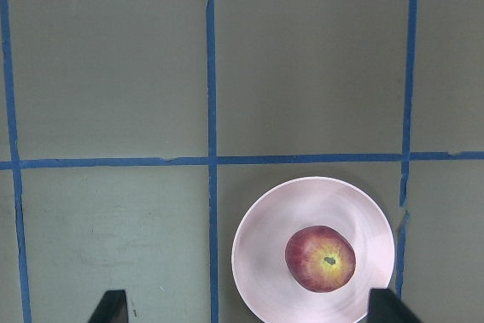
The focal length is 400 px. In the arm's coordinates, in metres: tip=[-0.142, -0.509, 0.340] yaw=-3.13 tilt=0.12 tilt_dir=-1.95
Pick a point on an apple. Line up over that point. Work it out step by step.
Apple: at (320, 258)
Where the gripper would land: (221, 208)
Gap right in the picture ≈ 0.103 m
Gap up in the picture ≈ -0.048 m
Picture right, in the arm's axes = (cos(yaw), sin(yaw)) = (cos(-3.13), sin(-3.13)) = (-1.000, -0.012)
Picture up, in the arm's axes = (-sin(yaw), cos(yaw)) = (0.012, -1.000)
Move = gap right × picture right + gap up × picture up = 0.103 × (-1.000, -0.012) + (-0.048) × (0.012, -1.000) = (-0.104, 0.047) m
Goal = tip + move = (-0.142, -0.509) + (-0.104, 0.047) = (-0.246, -0.462) m
Distance to move = √((-0.104)² + 0.047²) = 0.114 m
Lined up before the move (within 0.02 m)? 0.114 ≥ 0.02, so no
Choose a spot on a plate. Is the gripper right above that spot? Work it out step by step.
Plate: at (262, 273)
Where the gripper would land: (221, 208)
Gap right in the picture ≈ 0.050 m
Gap up in the picture ≈ -0.084 m
Picture right, in the arm's axes = (cos(yaw), sin(yaw)) = (cos(-3.13), sin(-3.13)) = (-1.000, -0.012)
Picture up, in the arm's axes = (-sin(yaw), cos(yaw)) = (0.012, -1.000)
Move = gap right × picture right + gap up × picture up = 0.050 × (-1.000, -0.012) + (-0.084) × (0.012, -1.000) = (-0.051, 0.083) m
Goal = tip + move = (-0.142, -0.509) + (-0.051, 0.083) = (-0.193, -0.426) m
Distance to move = √((-0.051)² + 0.083²) = 0.097 m
Lined up (within 0.02 m)? 0.097 ≥ 0.02, so no
